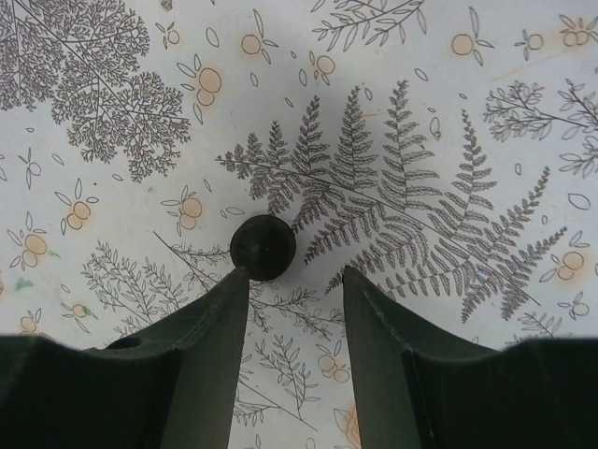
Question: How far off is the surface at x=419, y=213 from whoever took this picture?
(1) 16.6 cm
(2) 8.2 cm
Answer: 1

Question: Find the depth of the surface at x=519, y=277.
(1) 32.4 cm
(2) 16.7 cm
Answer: 2

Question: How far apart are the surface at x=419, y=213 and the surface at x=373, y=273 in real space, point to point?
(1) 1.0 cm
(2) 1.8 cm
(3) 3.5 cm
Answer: 3

